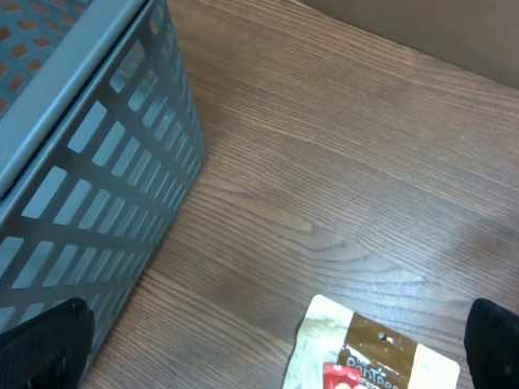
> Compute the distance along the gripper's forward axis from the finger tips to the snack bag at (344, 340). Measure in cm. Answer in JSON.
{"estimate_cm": 17.9}
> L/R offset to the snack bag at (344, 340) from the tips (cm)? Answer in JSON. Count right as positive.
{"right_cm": 6.9}
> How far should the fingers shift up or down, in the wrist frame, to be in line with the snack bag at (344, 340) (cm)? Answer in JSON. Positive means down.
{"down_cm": 21.2}
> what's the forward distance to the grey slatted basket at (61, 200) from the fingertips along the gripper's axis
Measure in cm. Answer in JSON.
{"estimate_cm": 8.6}
